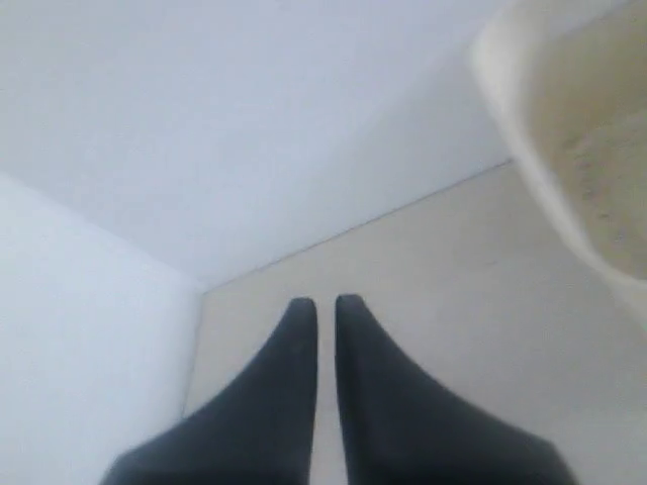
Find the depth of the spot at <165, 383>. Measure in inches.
22.0 in
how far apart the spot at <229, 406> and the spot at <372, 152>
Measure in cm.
39.9 cm
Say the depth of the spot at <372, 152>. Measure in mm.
454 mm
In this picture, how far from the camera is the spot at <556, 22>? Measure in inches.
13.7 in
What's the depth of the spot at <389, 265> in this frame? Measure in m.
0.484 m
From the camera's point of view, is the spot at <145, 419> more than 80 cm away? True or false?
false
